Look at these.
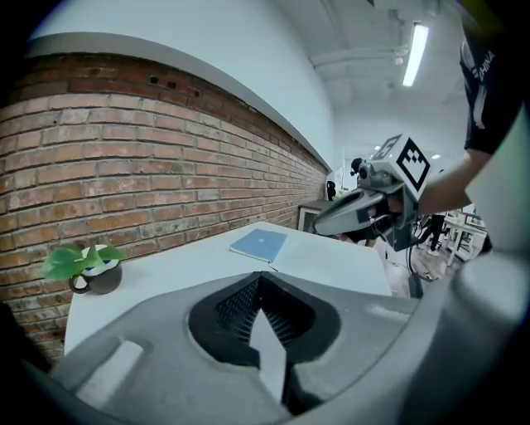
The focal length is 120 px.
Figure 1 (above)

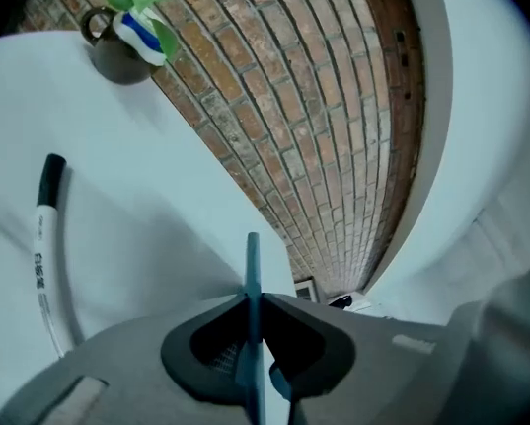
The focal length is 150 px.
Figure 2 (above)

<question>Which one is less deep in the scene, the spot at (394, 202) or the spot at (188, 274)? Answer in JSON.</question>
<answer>{"result": "spot at (188, 274)"}</answer>
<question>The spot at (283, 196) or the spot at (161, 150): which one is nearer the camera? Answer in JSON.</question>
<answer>{"result": "spot at (161, 150)"}</answer>
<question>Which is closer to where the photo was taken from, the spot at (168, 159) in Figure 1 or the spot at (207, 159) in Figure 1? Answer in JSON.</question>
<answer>{"result": "spot at (168, 159) in Figure 1"}</answer>
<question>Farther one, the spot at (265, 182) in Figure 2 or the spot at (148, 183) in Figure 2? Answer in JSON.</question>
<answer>{"result": "spot at (265, 182) in Figure 2"}</answer>
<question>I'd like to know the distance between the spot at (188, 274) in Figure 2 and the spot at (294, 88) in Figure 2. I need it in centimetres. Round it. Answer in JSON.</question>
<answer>{"result_cm": 46}</answer>
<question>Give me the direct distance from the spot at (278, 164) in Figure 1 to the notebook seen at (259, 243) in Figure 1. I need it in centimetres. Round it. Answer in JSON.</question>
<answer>{"result_cm": 76}</answer>
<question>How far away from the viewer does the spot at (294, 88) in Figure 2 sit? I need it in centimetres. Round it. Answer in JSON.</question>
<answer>{"result_cm": 32}</answer>
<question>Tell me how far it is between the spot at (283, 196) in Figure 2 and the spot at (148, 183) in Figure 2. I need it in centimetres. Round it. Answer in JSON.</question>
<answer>{"result_cm": 49}</answer>
